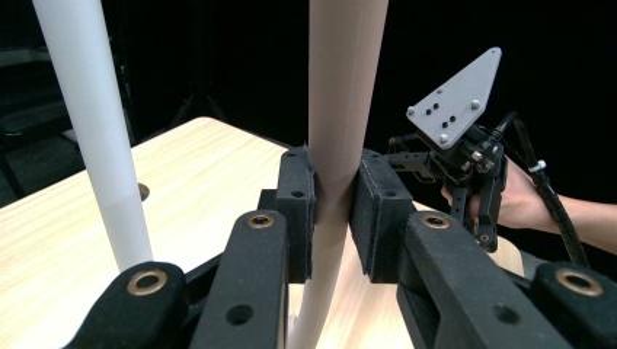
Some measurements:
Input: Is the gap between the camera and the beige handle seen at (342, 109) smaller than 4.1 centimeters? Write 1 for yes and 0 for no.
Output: 0
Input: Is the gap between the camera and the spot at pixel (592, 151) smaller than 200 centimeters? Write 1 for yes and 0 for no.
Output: 1
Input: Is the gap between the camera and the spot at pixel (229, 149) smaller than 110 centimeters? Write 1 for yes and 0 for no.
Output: 1
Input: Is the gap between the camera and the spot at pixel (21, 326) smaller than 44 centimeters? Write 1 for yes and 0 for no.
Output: 1
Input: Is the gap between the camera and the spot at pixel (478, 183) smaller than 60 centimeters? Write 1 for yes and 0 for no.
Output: 1
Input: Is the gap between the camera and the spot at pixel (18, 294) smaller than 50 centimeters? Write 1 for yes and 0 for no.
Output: 1
